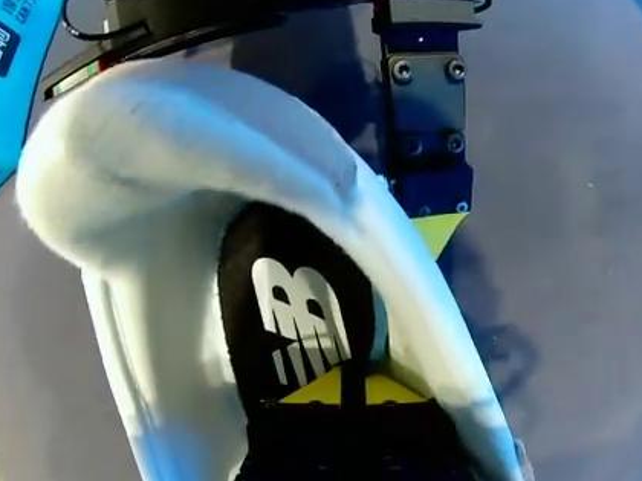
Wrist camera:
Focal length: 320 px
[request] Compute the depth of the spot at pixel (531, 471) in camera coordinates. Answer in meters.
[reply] Somewhere near 0.115 m.
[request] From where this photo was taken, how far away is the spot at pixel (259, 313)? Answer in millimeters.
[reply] Around 108 mm.
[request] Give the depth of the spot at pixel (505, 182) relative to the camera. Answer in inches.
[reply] Depth: 5.2 in.
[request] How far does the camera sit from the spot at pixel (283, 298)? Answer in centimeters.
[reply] 10.8 cm or so.
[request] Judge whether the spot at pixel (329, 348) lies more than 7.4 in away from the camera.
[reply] Nope
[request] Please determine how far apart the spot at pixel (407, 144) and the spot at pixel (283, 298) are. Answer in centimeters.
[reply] 6.4 cm
